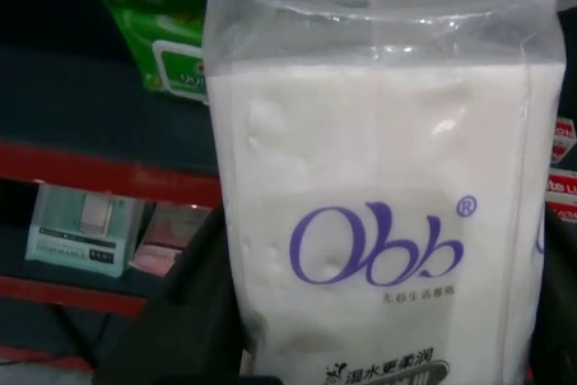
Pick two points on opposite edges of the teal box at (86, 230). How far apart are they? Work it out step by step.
Physical span ~ 18.0 cm
Edge pixels: (33, 219), (135, 240)
Span in the image = sqrt((135 - 33)**2 + (240 - 219)**2) = 104 px
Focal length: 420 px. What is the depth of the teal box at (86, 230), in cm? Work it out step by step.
Depth = focal length * physical span / span in the image = 420 * 18.0 / 104 = 72.7 cm
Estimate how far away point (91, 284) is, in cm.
75.6
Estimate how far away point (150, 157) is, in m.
0.430
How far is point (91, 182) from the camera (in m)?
0.441
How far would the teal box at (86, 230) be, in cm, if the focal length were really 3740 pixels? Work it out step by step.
Depth = focal length * physical span / span in the image = 3740 * 18.0 / 104 = 647.3 cm
